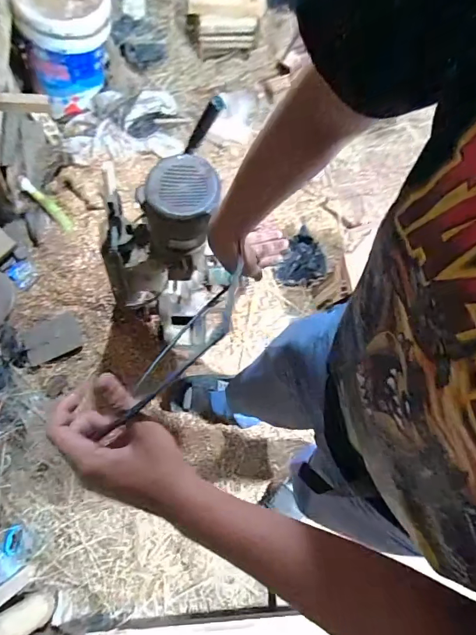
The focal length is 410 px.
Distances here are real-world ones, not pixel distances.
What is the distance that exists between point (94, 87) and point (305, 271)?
0.996 metres

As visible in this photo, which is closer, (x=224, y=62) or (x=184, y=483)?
(x=184, y=483)

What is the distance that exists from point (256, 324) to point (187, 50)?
1146mm

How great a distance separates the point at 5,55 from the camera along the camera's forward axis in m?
1.212

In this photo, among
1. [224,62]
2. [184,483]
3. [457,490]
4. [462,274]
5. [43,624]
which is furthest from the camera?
[224,62]

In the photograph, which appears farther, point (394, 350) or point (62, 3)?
point (62, 3)

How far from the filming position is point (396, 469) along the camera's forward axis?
0.305 m

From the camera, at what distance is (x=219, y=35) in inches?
67.50

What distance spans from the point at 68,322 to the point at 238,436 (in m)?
0.666

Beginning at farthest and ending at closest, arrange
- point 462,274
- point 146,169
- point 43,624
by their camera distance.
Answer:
point 146,169 → point 43,624 → point 462,274

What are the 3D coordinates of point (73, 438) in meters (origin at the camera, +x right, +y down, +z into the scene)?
(-0.145, 0.107, 0.331)

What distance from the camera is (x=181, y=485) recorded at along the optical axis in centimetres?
33.0

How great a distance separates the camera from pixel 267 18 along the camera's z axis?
1825 millimetres

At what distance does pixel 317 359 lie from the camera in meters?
0.583

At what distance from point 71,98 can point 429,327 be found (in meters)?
1.610

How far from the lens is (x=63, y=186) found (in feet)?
4.566

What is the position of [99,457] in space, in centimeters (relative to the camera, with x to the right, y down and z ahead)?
(-11.8, 11.9, 32.2)

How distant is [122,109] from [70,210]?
16.96 inches

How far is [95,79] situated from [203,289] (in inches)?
35.02

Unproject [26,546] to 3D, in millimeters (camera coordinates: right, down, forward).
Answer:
(-598, 651, 1016)

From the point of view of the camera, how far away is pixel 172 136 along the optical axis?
1587 millimetres

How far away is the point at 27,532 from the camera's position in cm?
101.4

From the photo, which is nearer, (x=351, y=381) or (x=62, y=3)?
(x=351, y=381)
